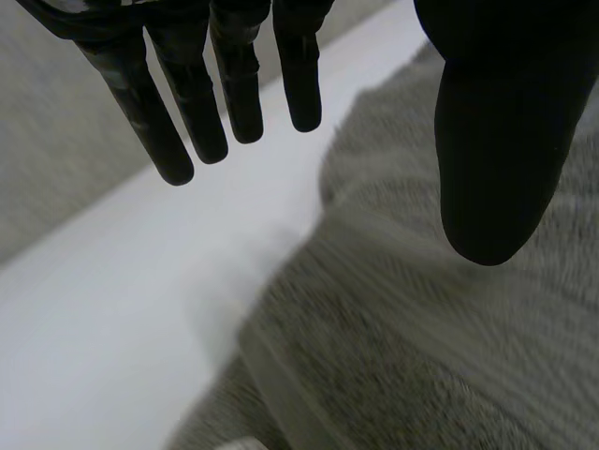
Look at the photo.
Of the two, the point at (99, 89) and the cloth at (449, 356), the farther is the point at (99, 89).
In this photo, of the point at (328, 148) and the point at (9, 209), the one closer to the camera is the point at (328, 148).
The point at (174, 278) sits 12.0 inches from the camera.
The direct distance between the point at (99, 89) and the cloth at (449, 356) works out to 23.7 inches.
